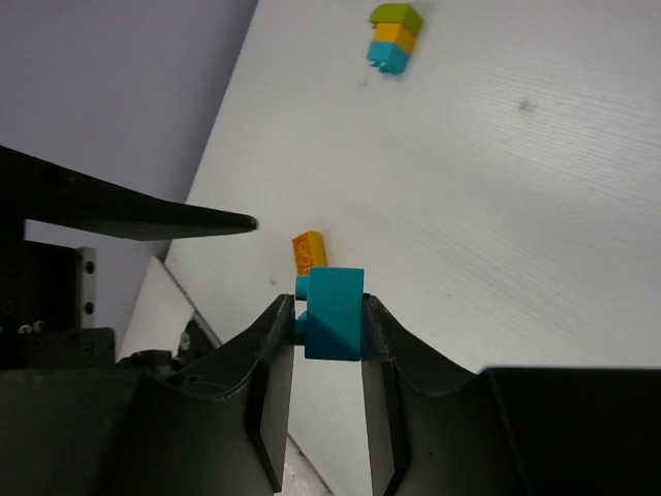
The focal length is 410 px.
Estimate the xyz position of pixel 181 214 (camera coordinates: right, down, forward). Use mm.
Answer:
(-62, -14, 173)

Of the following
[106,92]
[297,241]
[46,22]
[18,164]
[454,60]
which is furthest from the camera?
[106,92]

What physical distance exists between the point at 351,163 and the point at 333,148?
0.038 meters

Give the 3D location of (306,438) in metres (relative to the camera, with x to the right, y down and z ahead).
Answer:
(-0.025, 0.228, 0.481)

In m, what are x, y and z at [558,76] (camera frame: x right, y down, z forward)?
(0.192, -0.141, 0.334)

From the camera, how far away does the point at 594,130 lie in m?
0.312

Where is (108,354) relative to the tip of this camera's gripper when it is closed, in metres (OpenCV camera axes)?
(-0.106, 0.032, 0.046)

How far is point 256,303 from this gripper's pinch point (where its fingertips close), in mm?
432

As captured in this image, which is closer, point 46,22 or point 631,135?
point 631,135

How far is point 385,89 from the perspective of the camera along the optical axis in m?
0.452

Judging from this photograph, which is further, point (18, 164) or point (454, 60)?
point (454, 60)

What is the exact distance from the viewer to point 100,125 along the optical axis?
622 millimetres

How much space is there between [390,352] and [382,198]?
0.361 m

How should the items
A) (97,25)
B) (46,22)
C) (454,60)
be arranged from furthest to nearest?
(97,25) > (46,22) > (454,60)

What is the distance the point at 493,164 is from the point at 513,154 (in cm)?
1.9

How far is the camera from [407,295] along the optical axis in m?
0.409

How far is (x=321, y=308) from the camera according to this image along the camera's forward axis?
5.35 inches

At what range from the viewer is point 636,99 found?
0.297 meters

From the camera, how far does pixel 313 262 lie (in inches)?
18.65

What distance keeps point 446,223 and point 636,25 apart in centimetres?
20.5

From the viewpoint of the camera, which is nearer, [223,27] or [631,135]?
[631,135]

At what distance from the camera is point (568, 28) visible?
1.090 feet

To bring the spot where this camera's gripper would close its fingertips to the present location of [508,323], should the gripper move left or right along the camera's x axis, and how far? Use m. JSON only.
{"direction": "right", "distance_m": 0.153}

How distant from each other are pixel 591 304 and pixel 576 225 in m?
0.061

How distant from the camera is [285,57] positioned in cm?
57.6

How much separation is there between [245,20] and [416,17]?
14.75 inches

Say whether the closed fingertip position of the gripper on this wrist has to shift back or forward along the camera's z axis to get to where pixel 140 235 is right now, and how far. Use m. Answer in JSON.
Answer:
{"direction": "forward", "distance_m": 0.041}
